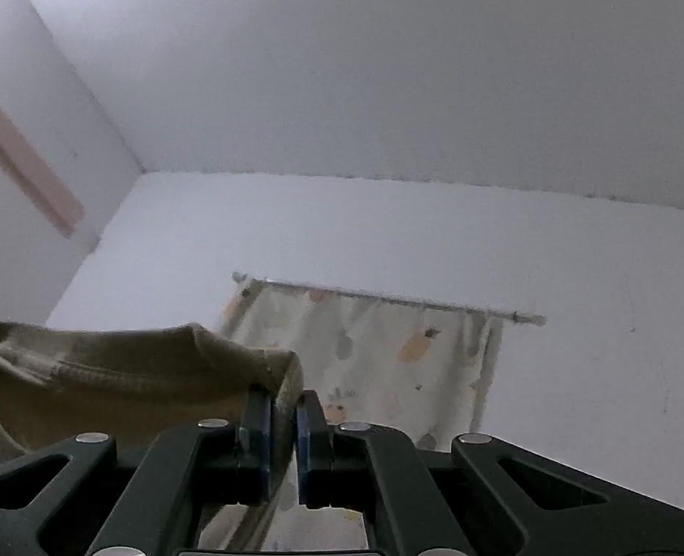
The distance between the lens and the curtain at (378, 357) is 71.3 inches.
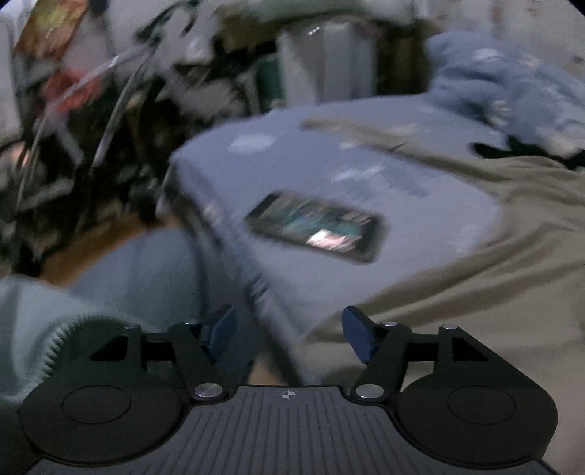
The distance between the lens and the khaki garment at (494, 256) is 10.2 inches.
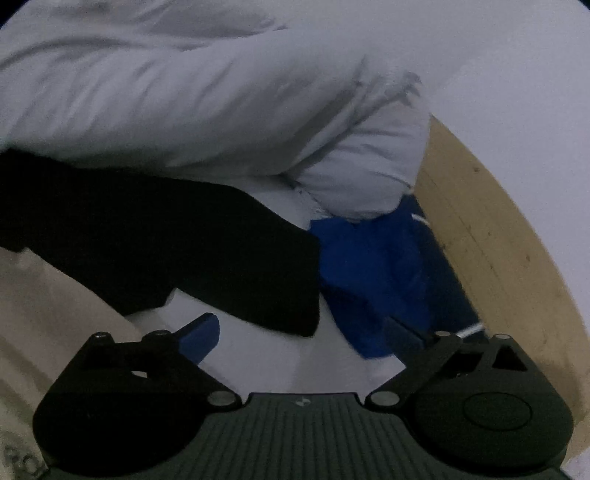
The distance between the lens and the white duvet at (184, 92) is 10.2 inches.
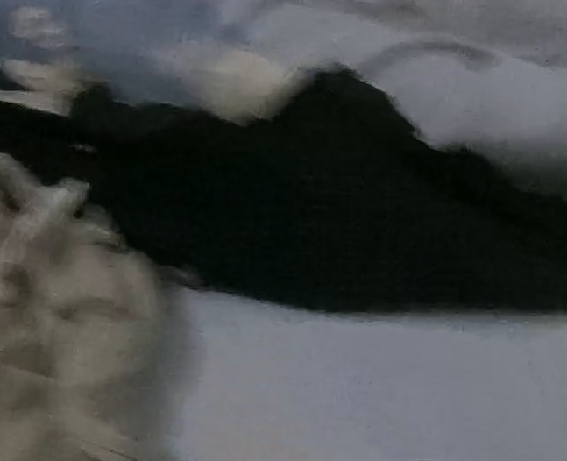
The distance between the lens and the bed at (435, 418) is 13.5 inches.
